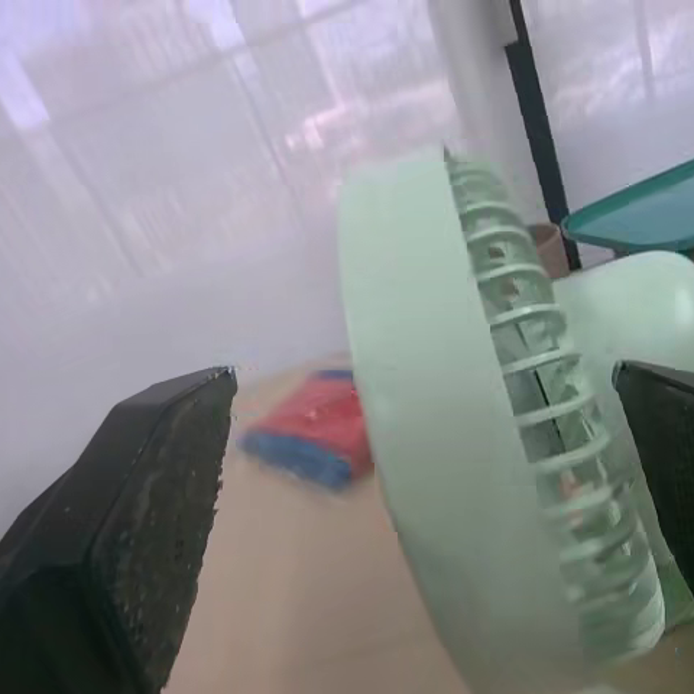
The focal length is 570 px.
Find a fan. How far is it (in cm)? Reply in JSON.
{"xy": [518, 498], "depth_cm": 8.2}
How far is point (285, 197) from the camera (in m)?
0.687
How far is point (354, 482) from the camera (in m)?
0.415
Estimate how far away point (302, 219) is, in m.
0.697
